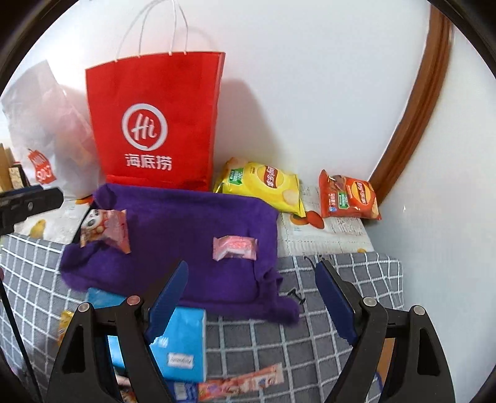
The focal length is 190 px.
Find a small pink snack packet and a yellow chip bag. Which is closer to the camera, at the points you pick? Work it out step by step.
Small pink snack packet: at (235, 246), depth ≈ 28.0 cm
Yellow chip bag: at (263, 183), depth ≈ 38.0 cm
Depths: 28.0 < 38.0
Closer: small pink snack packet
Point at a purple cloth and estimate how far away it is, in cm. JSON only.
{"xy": [186, 223], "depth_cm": 32.2}
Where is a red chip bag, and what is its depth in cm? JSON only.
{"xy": [350, 195], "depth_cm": 42.5}
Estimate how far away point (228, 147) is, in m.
0.411
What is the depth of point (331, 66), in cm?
28.4
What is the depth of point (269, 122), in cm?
37.9
